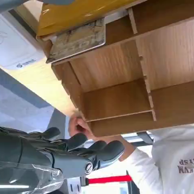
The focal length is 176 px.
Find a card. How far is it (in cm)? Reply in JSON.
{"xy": [79, 39], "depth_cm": 15.8}
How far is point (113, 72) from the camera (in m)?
0.263
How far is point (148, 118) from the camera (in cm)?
25.9
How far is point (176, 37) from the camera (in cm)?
21.6
